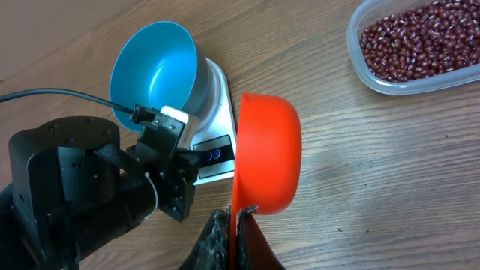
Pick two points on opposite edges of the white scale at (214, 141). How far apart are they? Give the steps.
Actual size ≈ 19.2 cm
Edge pixels: (213, 61), (213, 181)
Size in pixels = 181 − 61 = 120 px
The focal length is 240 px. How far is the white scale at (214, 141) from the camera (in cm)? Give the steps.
Depth = focal length × actual size / size in pixels = 240 × 19.2 / 120 = 38.4 cm
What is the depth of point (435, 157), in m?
0.28
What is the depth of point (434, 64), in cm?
24.9
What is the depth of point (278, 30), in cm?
38.9
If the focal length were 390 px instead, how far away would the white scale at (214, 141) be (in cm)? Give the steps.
Depth = focal length × actual size / size in pixels = 390 × 19.2 / 120 = 62.4 cm
